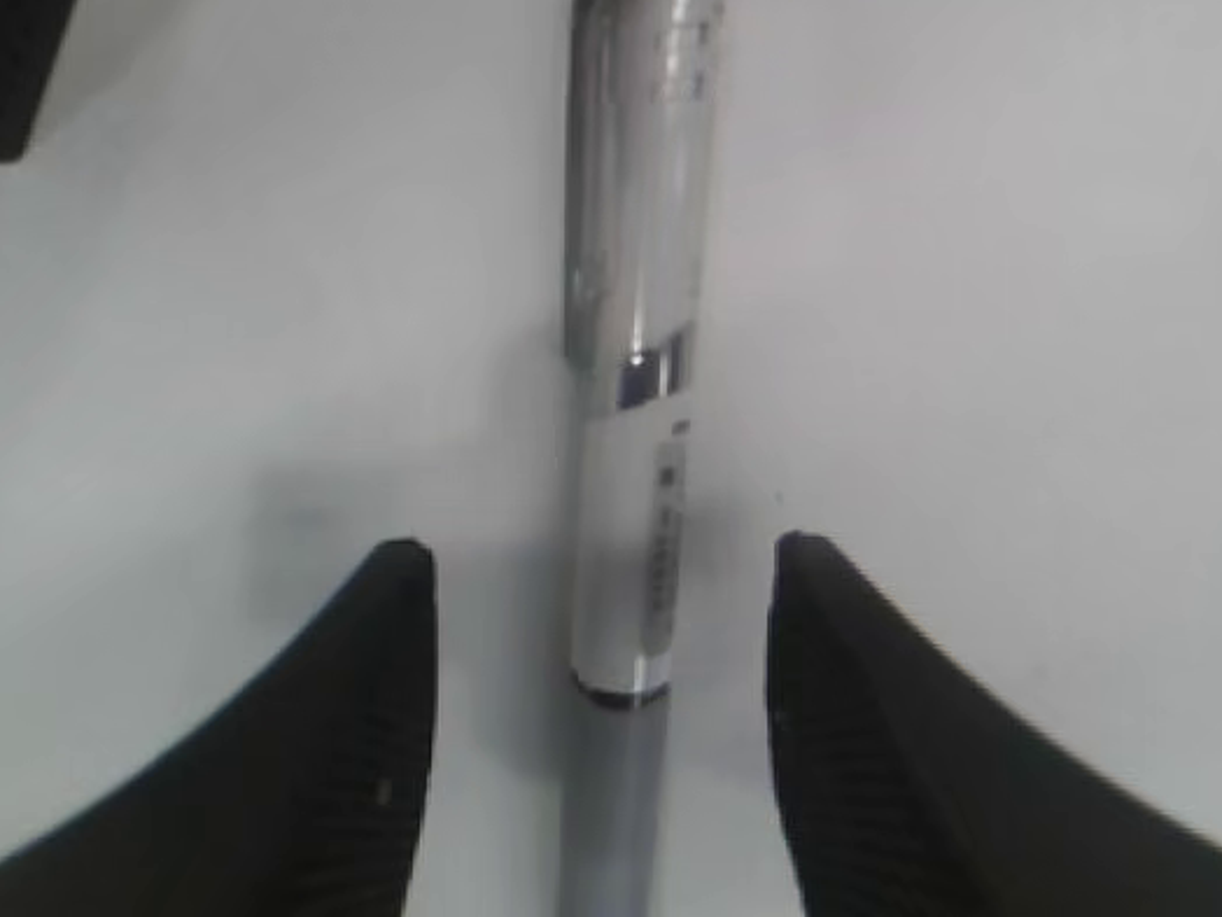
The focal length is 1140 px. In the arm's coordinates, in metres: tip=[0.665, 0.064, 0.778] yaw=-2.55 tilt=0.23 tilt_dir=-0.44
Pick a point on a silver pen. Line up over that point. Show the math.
Silver pen: at (649, 8)
Where the gripper would land: (606, 597)
Gap right in the image ≈ 0.004 m
Gap up in the image ≈ 0.063 m
Image right, in the arm's axes = (cos(yaw), sin(yaw)) = (cos(-2.55), sin(-2.55)) = (-0.830, -0.558)
Image up, in the arm's axes = (-sin(yaw), cos(yaw)) = (0.558, -0.830)
Move = gap right * image right + gap up * image up = 0.004 * (-0.830, -0.558) + 0.063 * (0.558, -0.830) = (0.032, -0.055) m
New position = tip + move = (0.665, 0.064) + (0.032, -0.055) = (0.697, 0.009) m
Length of the move = sqrt(0.032^2 + (-0.055)^2) = 0.064 m
Lined up before the move (within 0.02 m)? 0.064 >= 0.02, so no
